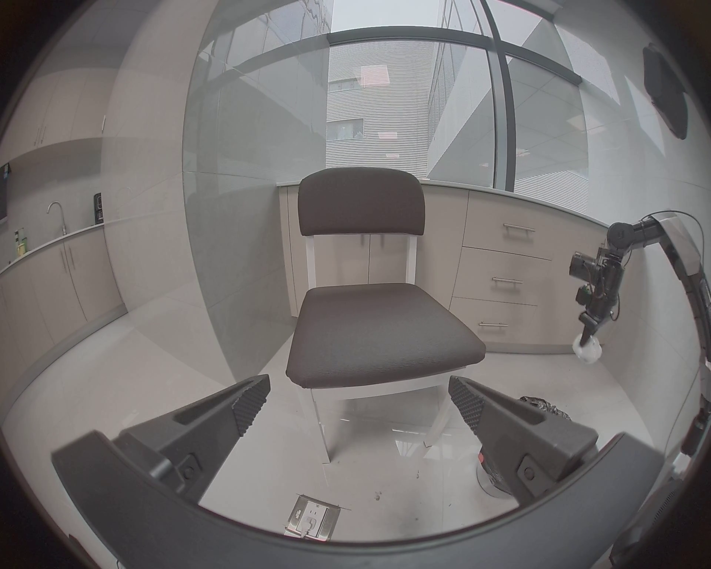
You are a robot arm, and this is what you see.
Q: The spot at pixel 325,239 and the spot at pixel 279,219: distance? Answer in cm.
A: 23.8 cm
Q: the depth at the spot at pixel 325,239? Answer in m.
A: 0.820 m
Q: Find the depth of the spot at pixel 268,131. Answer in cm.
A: 60.6 cm
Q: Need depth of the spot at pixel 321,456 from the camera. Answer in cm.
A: 42.1 cm
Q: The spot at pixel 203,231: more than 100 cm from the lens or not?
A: no
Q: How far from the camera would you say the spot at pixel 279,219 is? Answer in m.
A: 0.812 m
